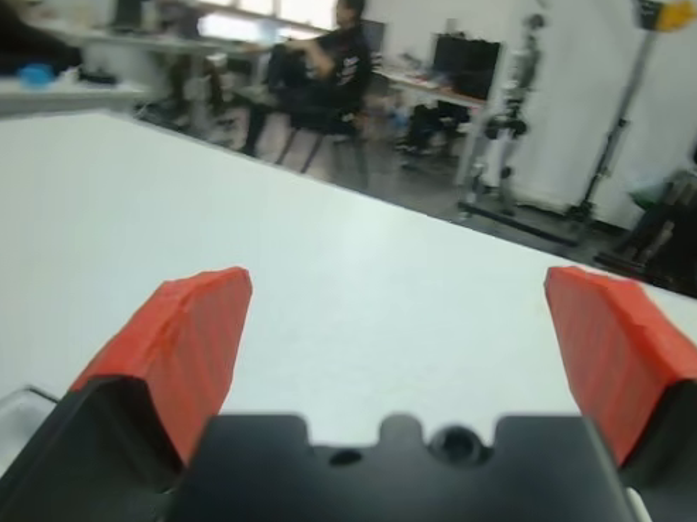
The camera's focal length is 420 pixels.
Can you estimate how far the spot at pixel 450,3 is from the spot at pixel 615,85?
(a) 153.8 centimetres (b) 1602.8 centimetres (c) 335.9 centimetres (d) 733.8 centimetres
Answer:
a
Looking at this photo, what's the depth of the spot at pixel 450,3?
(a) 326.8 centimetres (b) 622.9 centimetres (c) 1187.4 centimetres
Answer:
a
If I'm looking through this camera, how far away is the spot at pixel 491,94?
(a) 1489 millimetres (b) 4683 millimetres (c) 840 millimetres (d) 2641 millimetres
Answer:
d
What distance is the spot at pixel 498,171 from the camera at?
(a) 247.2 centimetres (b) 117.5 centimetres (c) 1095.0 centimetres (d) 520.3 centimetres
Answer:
a
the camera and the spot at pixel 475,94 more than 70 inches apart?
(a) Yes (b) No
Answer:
a
